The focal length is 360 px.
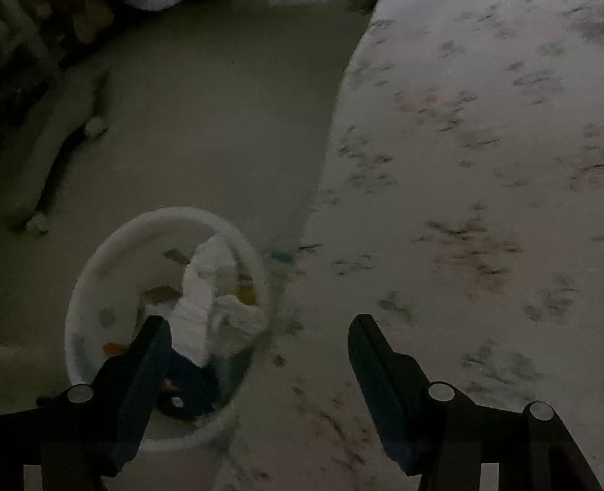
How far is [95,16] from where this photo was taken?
1.005 metres

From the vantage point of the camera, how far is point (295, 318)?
20.1cm

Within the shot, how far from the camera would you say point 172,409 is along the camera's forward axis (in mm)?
260

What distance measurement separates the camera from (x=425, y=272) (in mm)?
185

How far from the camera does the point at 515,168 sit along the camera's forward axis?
0.609ft

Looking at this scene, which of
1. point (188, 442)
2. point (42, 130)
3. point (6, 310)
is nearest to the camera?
point (188, 442)

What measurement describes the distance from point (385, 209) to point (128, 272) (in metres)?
0.230

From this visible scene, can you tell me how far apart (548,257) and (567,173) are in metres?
0.057

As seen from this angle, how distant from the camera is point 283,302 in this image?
21.0cm

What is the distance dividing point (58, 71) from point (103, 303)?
1018 millimetres

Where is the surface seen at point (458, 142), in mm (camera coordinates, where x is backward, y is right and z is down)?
(-205, 98, -62)

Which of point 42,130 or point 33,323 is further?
point 42,130

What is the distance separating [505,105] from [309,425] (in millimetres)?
227

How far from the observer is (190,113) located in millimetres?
777

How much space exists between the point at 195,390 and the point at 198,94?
74.2 cm

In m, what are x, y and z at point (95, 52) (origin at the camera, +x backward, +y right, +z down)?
(-1.148, -0.821, -0.783)

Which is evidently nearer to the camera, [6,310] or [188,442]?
[188,442]

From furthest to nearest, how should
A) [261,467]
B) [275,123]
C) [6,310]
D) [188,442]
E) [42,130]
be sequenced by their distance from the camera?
1. [42,130]
2. [6,310]
3. [275,123]
4. [188,442]
5. [261,467]

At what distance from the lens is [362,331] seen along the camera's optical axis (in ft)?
0.345

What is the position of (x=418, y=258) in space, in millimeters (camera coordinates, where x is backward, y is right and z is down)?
(-190, 63, 7)

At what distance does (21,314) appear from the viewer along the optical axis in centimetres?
72.3

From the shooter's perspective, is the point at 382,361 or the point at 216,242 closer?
the point at 382,361

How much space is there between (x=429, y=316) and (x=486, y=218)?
0.204 ft
